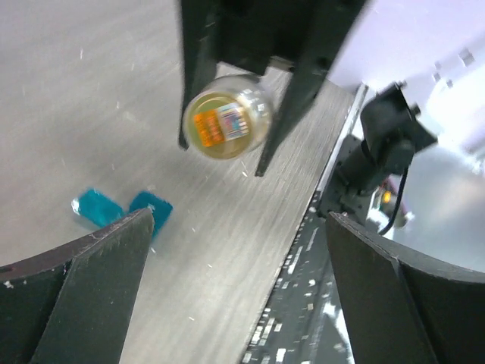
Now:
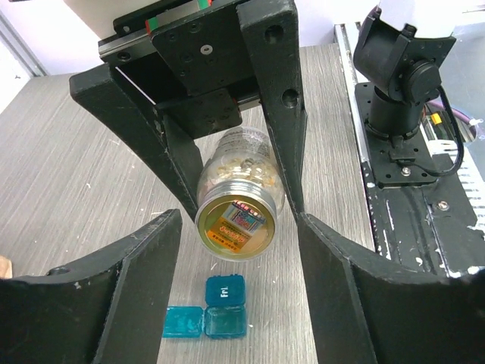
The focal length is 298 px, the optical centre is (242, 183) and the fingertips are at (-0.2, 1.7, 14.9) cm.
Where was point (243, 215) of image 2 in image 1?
[233, 119]
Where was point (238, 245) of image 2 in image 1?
[211, 141]
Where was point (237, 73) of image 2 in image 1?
[293, 24]
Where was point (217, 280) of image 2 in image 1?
[149, 197]
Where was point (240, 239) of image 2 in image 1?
[216, 137]
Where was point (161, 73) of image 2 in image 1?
out of view
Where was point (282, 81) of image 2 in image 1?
[324, 47]
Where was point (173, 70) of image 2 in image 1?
out of view
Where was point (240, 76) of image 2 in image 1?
[293, 29]
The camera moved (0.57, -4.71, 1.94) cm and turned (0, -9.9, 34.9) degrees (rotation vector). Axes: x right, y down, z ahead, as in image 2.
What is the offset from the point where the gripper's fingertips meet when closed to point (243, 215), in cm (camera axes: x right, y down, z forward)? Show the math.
Match in image 1: (233, 119)
Lens distortion: small
With the camera's turn undone = (233, 119) rotated by (0, 9.9, -34.9) degrees = (246, 121)
Shift in y = 121 - 215 = -94 px
Pixels from centre = 121 - 183 = -62 px
Depth = (focal length × move down - pixels from centre × move ahead) / shift = (298 × (-4.71) - (-62) × 1.94) / (-94) = (-1403.58 - (-120.28)) / (-94) = -1283.3 / (-94) = 13.7 cm
Right of the camera = (x - centre x) × depth / focal length = (243 - 242) × 13.7 / 298 = 0.0 cm
Down from the camera = (y - centre y) × depth / focal length = (215 - 183) × 13.7 / 298 = 1.5 cm
From the fingertips = (right, down, depth) - fingertips = (0.0, 1.5, 13.7) - (-0.2, 1.7, 14.9) = (0.2, -0.2, -1.2) cm
Between the fingers? maybe
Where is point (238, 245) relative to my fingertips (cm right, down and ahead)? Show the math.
Match in image 1: (211, 141)
Lens distortion: small
With the camera's turn undone = (211, 141) rotated by (0, 9.9, -34.9) degrees = (241, 151)
Shift in y = 151 - 245 = -94 px
Pixels from centre = 151 - 183 = -32 px
Depth = (focal length × move down - pixels from centre × move ahead) / shift = (298 × (-4.71) - (-32) × 1.94) / (-94) = (-1403.58 - (-62.08)) / (-94) = -1341.5 / (-94) = 14.3 cm
Right of the camera = (x - centre x) × depth / focal length = (238 - 242) × 14.3 / 298 = -0.2 cm
Down from the camera = (y - centre y) × depth / focal length = (245 - 183) × 14.3 / 298 = 3.0 cm
From the fingertips = (right, down, depth) - fingertips = (-0.2, 3.0, 14.3) - (-0.2, 1.7, 14.9) = (0.0, 1.3, -0.6) cm
Between the fingers? yes
